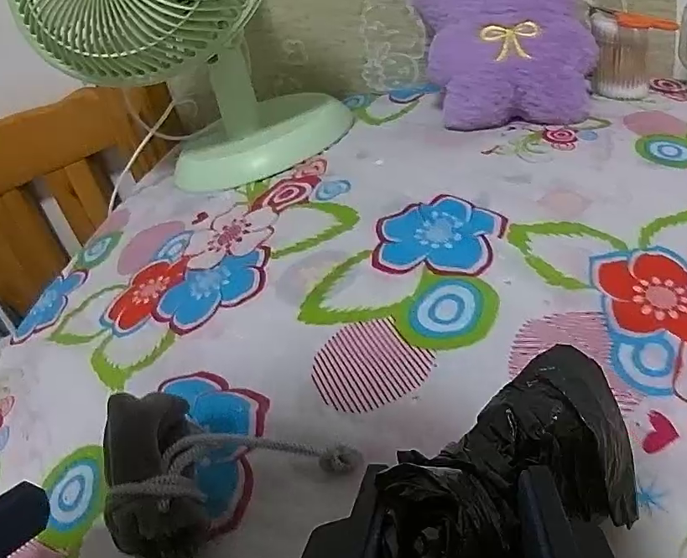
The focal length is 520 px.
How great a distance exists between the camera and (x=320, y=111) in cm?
45.4

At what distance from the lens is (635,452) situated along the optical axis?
0.15m

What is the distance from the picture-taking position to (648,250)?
231 mm

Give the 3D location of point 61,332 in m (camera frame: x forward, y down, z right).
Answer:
(0.324, 0.029, -0.200)

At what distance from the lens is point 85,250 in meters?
0.42

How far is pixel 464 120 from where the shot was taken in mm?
387

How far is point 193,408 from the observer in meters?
0.23

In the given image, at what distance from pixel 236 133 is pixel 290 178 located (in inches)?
3.64

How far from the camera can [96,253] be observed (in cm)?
40.3

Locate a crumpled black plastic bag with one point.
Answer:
(511, 498)

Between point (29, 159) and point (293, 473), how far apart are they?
0.67m

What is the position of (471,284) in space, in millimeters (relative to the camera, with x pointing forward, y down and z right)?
(244, 2, 61)

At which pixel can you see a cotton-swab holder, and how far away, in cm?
(620, 59), 37.9 cm

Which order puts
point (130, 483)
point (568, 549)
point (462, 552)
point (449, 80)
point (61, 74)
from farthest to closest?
1. point (61, 74)
2. point (449, 80)
3. point (130, 483)
4. point (462, 552)
5. point (568, 549)

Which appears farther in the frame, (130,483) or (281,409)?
(281,409)

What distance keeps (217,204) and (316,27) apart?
239 mm

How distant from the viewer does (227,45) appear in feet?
1.33

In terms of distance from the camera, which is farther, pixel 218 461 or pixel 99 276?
pixel 99 276

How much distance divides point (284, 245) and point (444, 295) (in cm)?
11.8
